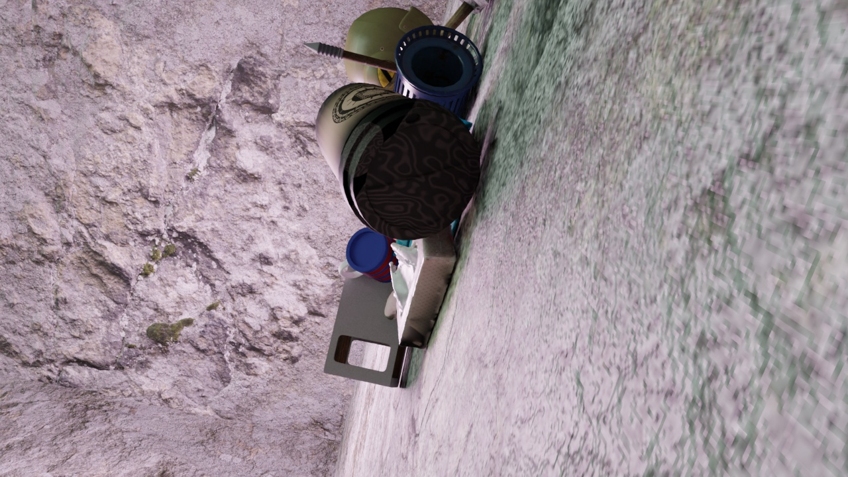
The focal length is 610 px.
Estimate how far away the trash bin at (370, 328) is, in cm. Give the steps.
Edge pixels: (383, 283), (361, 381)
Physical size ~ 17.9 cm
Size in pixels = sqrt((383 - 361)**2 + (381 - 283)**2) = 100 px
Depth = focal length * physical size / size in pixels = 610 * 17.9 / 100 = 109.2 cm
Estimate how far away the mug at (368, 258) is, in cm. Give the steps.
Edge pixels: (348, 242), (396, 262)
Physical size ~ 8.7 cm
Size in pixels = sqrt((396 - 348)**2 + (262 - 242)**2) = 52 px
Depth = focal length * physical size / size in pixels = 610 * 8.7 / 52 = 102.1 cm
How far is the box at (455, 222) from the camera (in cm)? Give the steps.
Edge pixels: (472, 122), (404, 246)
Physical size ~ 21.0 cm
Size in pixels = sqrt((472 - 404)**2 + (246 - 122)**2) = 141 px
Depth = focal length * physical size / size in pixels = 610 * 21.0 / 141 = 90.9 cm
